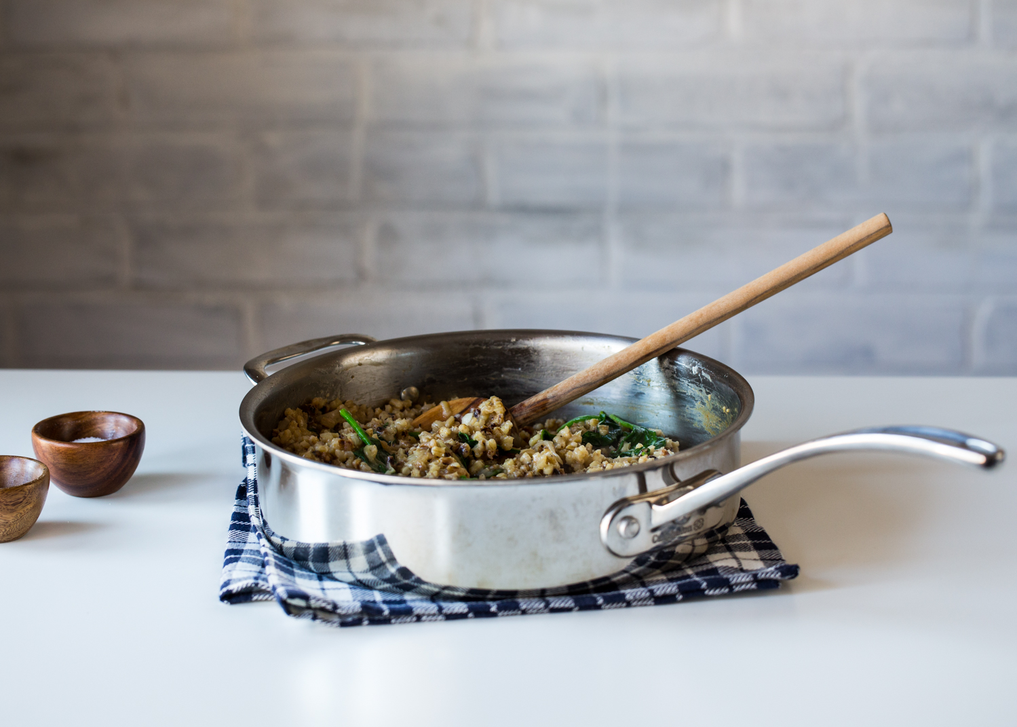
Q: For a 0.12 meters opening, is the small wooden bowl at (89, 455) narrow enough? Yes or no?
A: Yes.
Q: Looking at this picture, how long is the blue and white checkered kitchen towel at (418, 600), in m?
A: 0.290 meters.
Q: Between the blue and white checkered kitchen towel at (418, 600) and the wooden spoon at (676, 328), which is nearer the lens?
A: The blue and white checkered kitchen towel.
